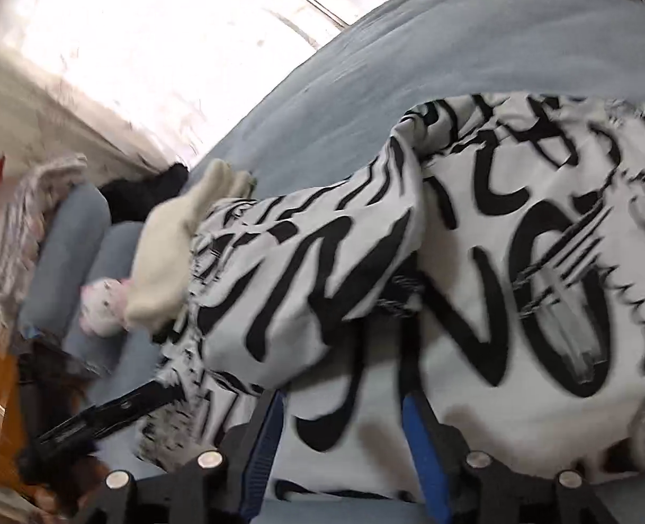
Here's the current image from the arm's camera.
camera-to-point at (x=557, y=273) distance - 14.0 cm.
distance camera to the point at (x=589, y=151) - 15.4 cm.
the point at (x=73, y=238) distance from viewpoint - 87.6 cm.
